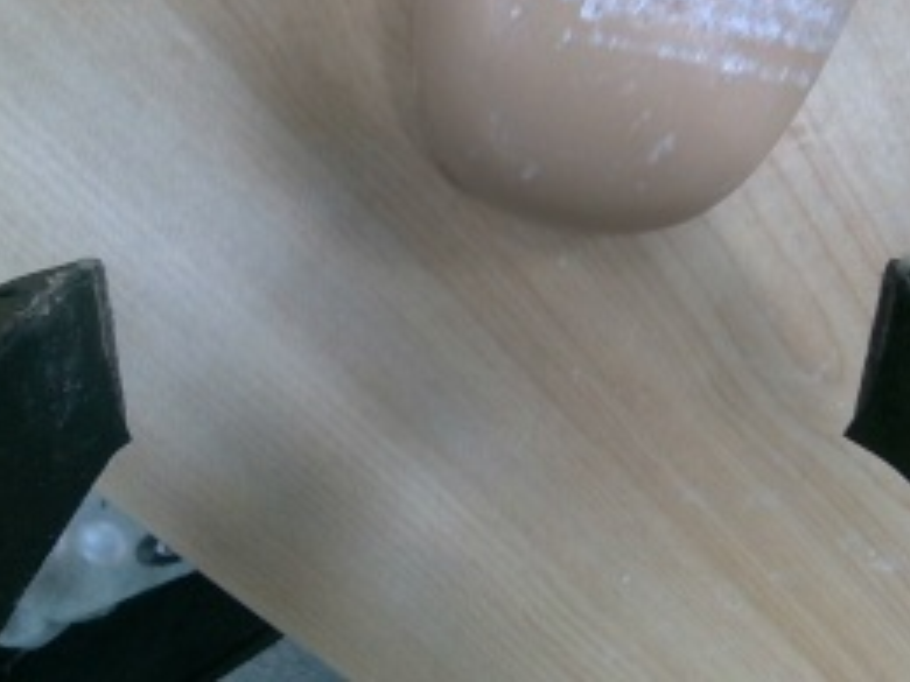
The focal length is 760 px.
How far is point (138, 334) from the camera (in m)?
0.139
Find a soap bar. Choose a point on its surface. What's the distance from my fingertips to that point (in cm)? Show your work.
Where the fingertips would meet: at (506, 306), depth: about 11.2 cm
Soap bar: at (652, 15), depth: about 9.2 cm
Ahead = object depth - fingertip depth = 9.2 - 11.2 = -2.0 cm
Right of the fingertips: about 1.6 cm
Down from the fingertips: about -3.6 cm
Straight-line distance = sqrt(ahead^2 + right^2 + down^2) = sqrt((-2.0)^2 + 1.6^2 + (-3.6)^2) = 4.4 cm
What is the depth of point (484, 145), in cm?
10.3
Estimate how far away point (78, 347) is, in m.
0.081
